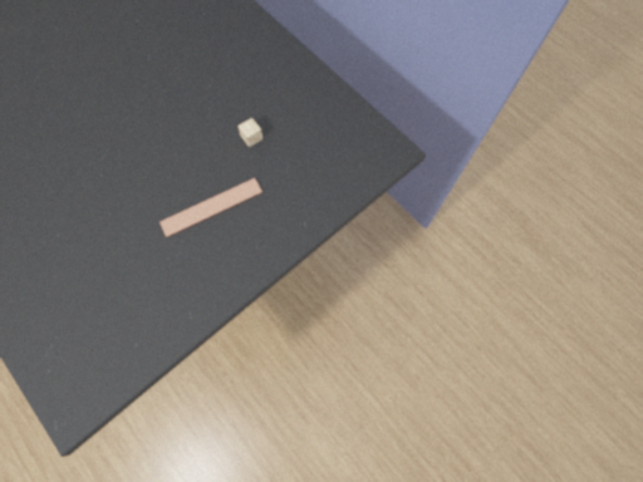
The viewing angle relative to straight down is 20 degrees.
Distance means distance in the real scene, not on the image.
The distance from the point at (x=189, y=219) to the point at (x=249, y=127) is 222 mm.
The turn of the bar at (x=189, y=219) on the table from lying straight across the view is 28 degrees.
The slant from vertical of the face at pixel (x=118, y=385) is 90 degrees.
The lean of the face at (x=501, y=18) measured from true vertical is 0 degrees.
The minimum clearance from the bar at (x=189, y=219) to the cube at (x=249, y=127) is 79 mm.
